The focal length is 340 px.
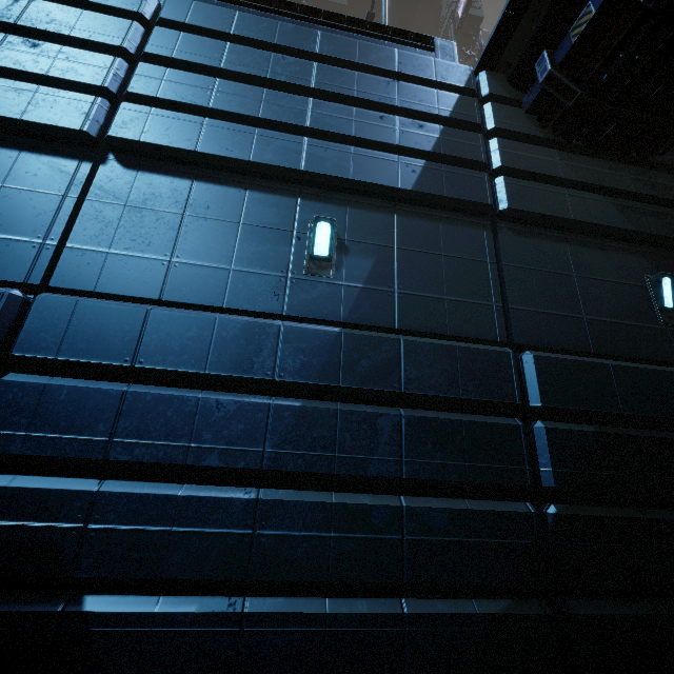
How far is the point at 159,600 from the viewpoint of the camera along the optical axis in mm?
2992

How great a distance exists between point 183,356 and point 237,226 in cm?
202

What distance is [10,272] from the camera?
3955mm

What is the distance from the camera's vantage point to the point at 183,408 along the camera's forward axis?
11.6 ft

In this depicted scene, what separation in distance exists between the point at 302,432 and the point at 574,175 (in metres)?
6.49

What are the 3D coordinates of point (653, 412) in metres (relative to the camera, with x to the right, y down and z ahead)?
(4.23, 1.01, 4.50)

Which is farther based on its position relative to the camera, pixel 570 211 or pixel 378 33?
pixel 378 33

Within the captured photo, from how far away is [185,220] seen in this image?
4.60m

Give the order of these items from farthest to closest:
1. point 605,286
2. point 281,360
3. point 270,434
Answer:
1. point 605,286
2. point 281,360
3. point 270,434

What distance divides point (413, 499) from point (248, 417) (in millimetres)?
1996

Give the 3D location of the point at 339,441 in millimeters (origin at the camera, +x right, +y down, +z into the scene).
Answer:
(29, 1146, 3686)

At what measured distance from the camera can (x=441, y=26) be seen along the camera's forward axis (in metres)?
30.8

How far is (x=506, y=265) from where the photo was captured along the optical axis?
5.27m

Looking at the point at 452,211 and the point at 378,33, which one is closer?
the point at 452,211

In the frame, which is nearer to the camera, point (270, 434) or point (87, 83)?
point (270, 434)

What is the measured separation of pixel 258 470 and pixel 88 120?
5.23 meters

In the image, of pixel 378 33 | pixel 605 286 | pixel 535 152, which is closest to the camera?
pixel 605 286

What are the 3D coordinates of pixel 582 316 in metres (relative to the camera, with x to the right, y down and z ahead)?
(3.77, -0.31, 5.16)

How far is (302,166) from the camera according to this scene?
502 centimetres

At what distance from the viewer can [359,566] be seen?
10.8 feet

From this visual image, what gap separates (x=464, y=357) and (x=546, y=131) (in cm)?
506

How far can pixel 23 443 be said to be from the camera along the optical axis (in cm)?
319

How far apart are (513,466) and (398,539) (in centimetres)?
160
